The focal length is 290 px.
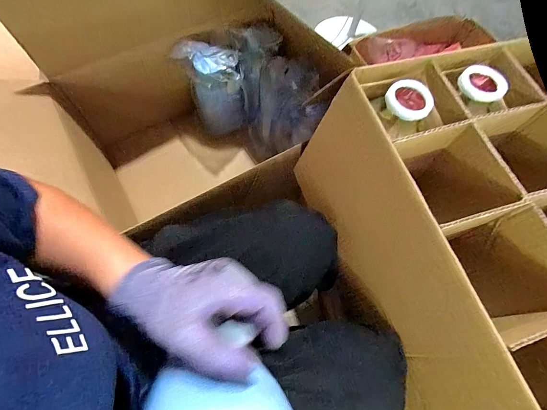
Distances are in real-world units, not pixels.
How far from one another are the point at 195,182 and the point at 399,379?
0.756 meters

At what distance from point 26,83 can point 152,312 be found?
2.361 ft

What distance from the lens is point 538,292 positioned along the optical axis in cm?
34.5

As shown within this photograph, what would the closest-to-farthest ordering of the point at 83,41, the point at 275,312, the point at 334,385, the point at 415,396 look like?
1. the point at 275,312
2. the point at 334,385
3. the point at 415,396
4. the point at 83,41

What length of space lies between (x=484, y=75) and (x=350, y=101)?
0.623ft

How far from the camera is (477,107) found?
1.391ft

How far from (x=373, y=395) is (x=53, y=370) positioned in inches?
12.31

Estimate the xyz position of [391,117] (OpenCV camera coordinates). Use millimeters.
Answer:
(157, -118, 402)

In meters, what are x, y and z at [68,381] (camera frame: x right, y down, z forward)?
(-0.129, 0.111, 0.177)

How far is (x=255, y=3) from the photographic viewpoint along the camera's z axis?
2.525 feet

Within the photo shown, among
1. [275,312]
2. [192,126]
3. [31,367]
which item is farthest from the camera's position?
[192,126]

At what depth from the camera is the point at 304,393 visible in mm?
326

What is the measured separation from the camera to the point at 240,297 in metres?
0.232

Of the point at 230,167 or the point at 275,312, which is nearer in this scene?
the point at 275,312

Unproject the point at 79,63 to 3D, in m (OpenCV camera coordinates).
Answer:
(-0.464, -0.335, 0.684)

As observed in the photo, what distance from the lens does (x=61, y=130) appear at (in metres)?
0.701

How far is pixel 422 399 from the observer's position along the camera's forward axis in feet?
1.198

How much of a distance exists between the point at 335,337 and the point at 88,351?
278 millimetres

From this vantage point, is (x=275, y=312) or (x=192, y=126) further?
(x=192, y=126)

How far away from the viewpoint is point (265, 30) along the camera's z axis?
80.5cm

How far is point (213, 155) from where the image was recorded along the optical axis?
3.038 feet

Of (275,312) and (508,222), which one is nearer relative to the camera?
(275,312)

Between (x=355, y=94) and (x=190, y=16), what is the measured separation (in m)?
0.608
